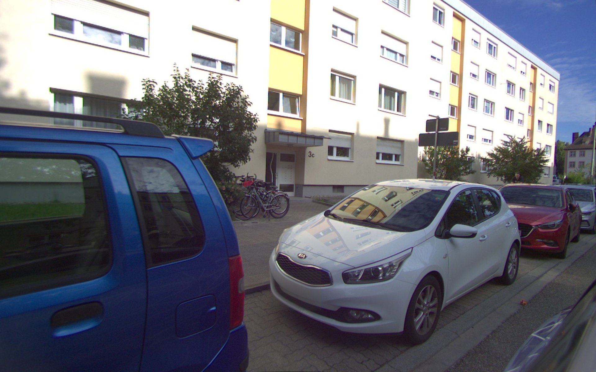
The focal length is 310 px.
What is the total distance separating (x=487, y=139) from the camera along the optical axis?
3237 cm

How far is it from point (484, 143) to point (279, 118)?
24826 mm

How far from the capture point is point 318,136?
41.2ft

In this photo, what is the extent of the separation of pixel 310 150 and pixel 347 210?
31.7 ft

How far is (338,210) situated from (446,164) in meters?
20.3

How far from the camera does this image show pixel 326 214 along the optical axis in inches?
156

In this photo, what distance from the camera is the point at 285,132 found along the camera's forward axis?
11.6 meters

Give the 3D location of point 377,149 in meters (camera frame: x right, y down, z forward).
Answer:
(4.53, -1.74, 16.69)

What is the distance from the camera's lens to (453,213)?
3317 millimetres

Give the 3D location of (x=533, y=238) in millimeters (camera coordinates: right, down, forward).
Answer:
(4739, 1069, 6096)

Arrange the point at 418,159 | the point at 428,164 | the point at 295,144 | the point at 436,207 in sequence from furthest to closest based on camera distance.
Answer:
1. the point at 428,164
2. the point at 418,159
3. the point at 295,144
4. the point at 436,207

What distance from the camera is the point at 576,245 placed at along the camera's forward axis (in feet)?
24.7

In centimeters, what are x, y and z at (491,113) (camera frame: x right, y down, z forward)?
(1921, -643, 3003)

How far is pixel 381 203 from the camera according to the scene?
16.7ft

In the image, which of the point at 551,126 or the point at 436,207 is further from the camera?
the point at 551,126

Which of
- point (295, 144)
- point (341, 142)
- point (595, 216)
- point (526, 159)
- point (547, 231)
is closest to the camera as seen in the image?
point (547, 231)

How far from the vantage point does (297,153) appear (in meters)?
14.1

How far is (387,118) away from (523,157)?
57.9ft

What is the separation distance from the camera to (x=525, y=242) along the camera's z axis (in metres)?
6.21

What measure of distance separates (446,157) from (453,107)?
24.7 ft

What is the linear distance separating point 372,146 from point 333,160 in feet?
9.55

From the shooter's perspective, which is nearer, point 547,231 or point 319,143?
point 547,231

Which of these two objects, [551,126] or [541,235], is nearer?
[541,235]
